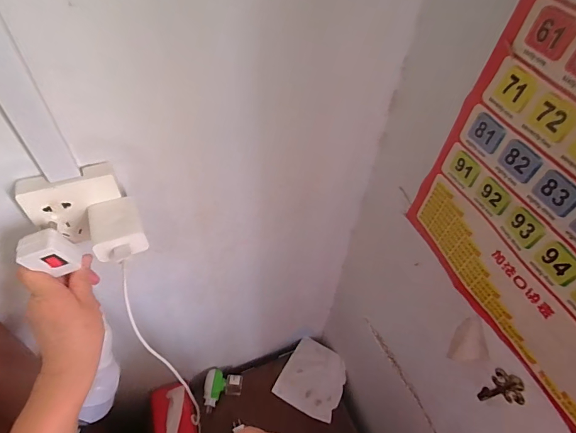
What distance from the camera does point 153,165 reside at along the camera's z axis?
15.48 inches

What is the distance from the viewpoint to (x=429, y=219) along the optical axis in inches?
18.17

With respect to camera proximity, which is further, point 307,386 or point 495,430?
point 307,386

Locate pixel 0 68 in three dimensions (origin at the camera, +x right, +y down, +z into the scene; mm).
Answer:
(-215, -110, 270)

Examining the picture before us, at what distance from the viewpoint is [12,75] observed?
276 millimetres

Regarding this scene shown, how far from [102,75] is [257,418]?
784 mm

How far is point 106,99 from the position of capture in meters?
0.326

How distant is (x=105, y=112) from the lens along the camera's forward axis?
13.09 inches

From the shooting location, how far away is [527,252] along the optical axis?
0.340 metres

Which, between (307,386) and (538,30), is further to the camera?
(307,386)

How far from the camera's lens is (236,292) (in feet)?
2.218

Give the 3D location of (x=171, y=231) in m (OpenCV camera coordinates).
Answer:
(-0.152, 0.020, 0.473)

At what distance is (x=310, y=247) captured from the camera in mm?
649

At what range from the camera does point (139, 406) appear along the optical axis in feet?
2.575

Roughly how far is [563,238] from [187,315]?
559mm

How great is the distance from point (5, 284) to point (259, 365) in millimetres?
632

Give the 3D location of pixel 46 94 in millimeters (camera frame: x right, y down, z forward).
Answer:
(-198, -100, 296)

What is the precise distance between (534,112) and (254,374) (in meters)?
0.812

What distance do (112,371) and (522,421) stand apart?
0.514 metres

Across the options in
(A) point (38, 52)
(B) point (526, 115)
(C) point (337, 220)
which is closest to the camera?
(A) point (38, 52)

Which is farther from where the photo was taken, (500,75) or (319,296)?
(319,296)

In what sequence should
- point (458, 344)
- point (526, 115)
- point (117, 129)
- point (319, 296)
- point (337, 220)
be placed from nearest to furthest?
point (526, 115) → point (117, 129) → point (458, 344) → point (337, 220) → point (319, 296)

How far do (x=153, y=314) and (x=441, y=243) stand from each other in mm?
461
